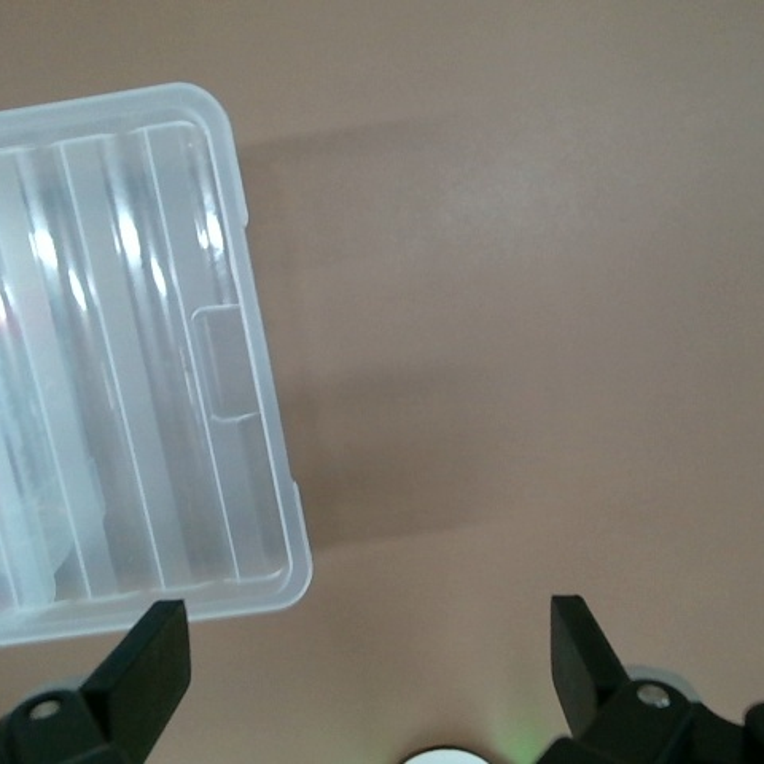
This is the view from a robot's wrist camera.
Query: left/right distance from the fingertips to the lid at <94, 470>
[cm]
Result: Something like 25.3 cm left.
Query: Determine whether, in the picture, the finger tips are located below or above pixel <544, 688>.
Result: In the picture, the finger tips are above pixel <544, 688>.
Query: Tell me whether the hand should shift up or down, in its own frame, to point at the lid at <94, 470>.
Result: Move the gripper down.
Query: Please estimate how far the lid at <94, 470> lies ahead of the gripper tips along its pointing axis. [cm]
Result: 35.2 cm forward.
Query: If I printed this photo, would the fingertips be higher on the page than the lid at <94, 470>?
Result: No.
